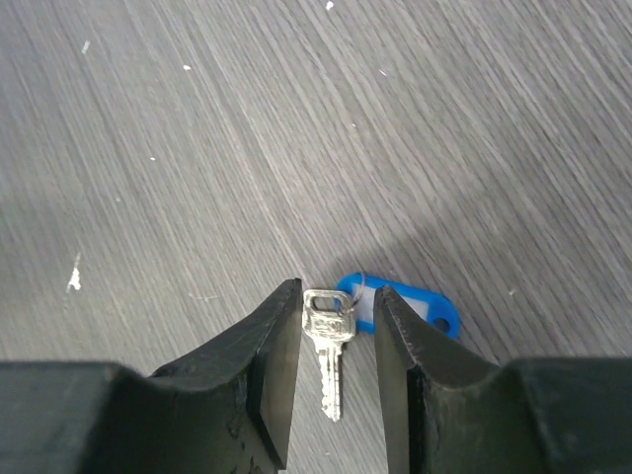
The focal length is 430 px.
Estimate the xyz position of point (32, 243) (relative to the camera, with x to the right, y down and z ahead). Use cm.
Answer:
(-16.0, 0.4, 25.0)

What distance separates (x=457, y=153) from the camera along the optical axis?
14.7 centimetres

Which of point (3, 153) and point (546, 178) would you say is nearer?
point (546, 178)

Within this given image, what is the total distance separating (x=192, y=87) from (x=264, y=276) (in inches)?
3.66

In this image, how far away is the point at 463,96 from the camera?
0.480 ft

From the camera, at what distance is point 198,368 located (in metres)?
0.08

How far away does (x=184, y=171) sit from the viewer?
0.660ft

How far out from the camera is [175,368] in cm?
8.0

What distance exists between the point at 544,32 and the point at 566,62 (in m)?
0.01

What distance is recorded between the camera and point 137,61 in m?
0.21

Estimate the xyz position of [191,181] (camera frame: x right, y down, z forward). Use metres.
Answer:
(-0.057, -0.025, 0.199)

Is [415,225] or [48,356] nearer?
[415,225]

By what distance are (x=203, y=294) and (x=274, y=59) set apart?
0.351 ft

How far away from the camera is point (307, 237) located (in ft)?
0.57

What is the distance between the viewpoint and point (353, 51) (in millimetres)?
164

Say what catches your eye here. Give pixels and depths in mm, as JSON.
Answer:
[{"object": "blue key", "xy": [329, 341], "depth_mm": 169}]

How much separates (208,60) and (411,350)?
0.534 feet
